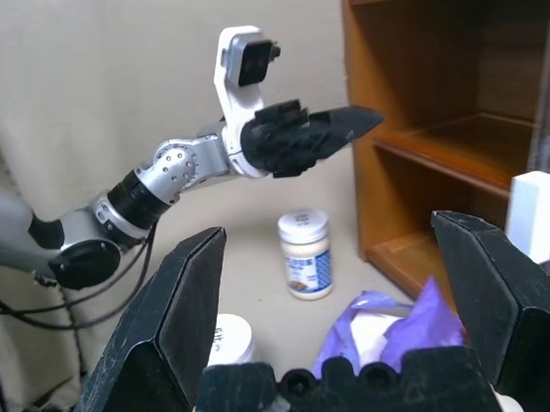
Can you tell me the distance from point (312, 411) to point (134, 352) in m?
0.030

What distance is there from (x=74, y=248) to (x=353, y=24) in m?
0.299

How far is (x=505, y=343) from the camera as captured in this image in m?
0.068

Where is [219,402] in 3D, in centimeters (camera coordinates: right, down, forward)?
(-0.8, 2.9, 5.7)

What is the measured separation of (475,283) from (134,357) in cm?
6.7

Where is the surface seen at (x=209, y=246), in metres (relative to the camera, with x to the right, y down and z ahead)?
(-0.015, 0.009, 0.091)

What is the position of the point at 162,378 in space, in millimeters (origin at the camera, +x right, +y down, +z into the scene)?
(-20, 30, 68)

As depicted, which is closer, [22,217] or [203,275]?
[203,275]

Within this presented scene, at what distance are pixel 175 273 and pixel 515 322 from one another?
0.205ft

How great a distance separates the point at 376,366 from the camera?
0.060 m

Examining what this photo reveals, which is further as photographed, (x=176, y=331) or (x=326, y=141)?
(x=326, y=141)

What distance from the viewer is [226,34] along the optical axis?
12.02 inches

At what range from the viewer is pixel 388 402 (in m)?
0.055

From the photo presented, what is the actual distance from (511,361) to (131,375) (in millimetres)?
66

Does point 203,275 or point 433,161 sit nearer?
point 203,275

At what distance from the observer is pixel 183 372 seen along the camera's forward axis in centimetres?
7.2

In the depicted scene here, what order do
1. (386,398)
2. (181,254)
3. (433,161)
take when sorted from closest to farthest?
(386,398) → (181,254) → (433,161)

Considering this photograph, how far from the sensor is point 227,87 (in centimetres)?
32.1

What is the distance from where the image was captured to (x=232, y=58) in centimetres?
30.4

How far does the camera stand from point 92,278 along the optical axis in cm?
35.6

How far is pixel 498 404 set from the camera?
5.2 cm

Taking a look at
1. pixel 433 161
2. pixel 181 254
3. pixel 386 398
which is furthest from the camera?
pixel 433 161

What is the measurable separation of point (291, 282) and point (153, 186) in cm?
15.6
